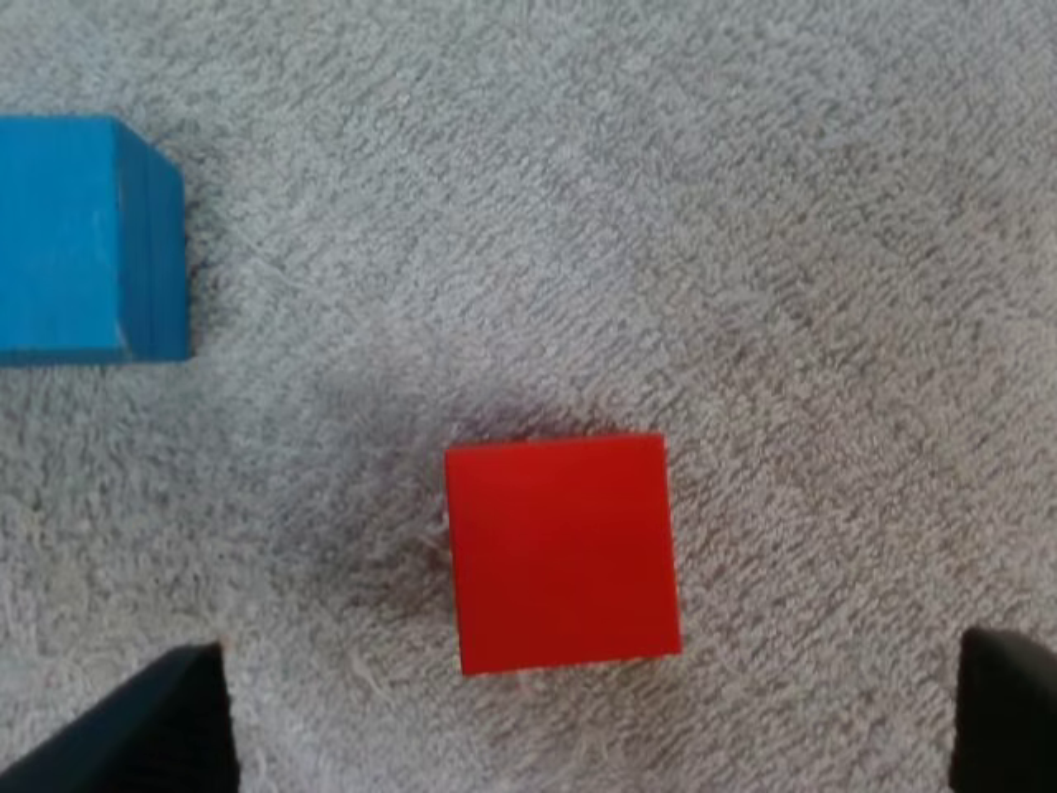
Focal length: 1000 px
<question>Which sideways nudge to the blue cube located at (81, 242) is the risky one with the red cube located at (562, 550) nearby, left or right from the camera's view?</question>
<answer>right</answer>
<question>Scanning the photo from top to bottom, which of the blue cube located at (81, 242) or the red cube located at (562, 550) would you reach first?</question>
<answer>the blue cube</answer>
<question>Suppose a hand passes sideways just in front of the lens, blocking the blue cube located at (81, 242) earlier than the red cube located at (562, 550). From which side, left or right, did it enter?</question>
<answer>left</answer>
